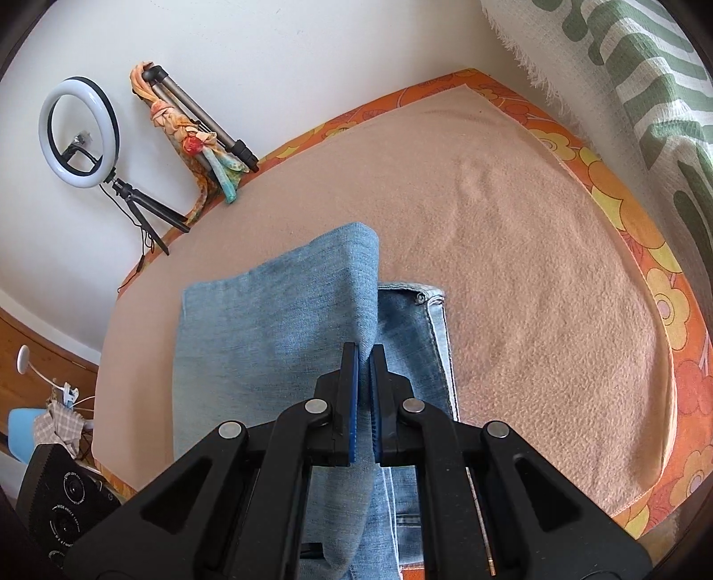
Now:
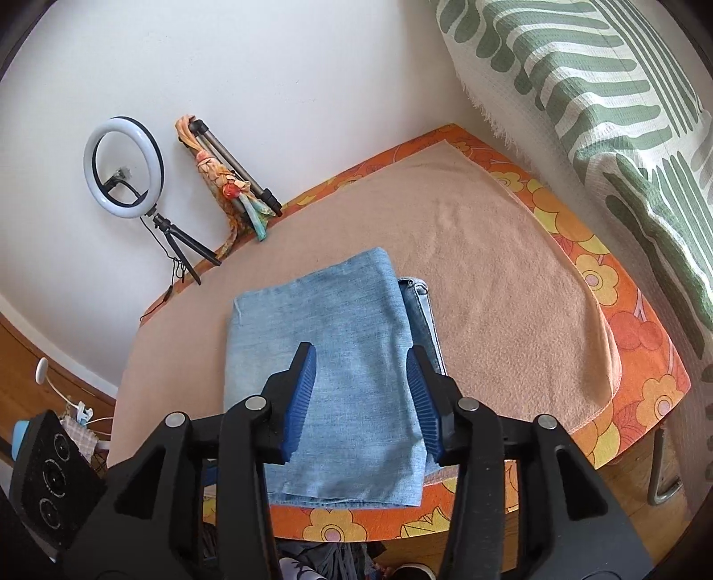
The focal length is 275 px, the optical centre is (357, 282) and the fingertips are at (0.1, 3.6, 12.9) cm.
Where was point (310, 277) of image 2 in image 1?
[263, 268]
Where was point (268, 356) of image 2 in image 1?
[207, 376]
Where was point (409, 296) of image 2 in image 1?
[415, 314]
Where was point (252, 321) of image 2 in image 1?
[195, 324]
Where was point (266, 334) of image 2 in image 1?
[208, 345]
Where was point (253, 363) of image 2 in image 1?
[191, 383]
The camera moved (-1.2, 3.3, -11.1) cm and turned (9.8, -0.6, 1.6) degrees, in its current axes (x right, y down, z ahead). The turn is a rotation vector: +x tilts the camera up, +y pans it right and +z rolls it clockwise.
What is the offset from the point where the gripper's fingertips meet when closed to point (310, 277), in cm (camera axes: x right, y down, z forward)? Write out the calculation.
Match in image 1: (263, 268)
Lens distortion: small
With the camera's turn undone = (263, 268) rotated by (-9.8, 0.6, -1.6) degrees = (266, 318)
Shift in x = 266 - 310 = -44 px
Pixels from centre = 266 - 357 = -91 px
Depth = (focal length * move right - pixels from centre * move ahead) / shift = (275 * (-1.2) - (-91) * (-11.1)) / (-44) = (-330 - 1010.1) / (-44) = -1340.1 / (-44) = 30.5 cm
Right of the camera = (x - centre x) * depth / focal length = (310 - 357) * 30.5 / 275 = -5.2 cm
Down from the camera = (y - centre y) * depth / focal length = (277 - 282) * 30.5 / 275 = -0.6 cm
From the fingertips = (right, down, depth) - fingertips = (-5.2, -0.6, 30.5) - (0.1, 3.6, 12.9) = (-5.3, -4.2, 17.6) cm
Between the fingers? no
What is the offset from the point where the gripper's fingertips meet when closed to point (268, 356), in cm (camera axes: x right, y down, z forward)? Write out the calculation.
Match in image 1: (207, 376)
Lens distortion: too large to triangulate
Depth ≈ 28.2 cm
Right of the camera ≈ -9.8 cm
Down from the camera ≈ 8.1 cm
From the fingertips = (right, down, depth) - fingertips = (-9.8, 8.1, 28.2) - (0.1, 3.6, 12.9) = (-9.9, 4.5, 15.3) cm
Between the fingers? no
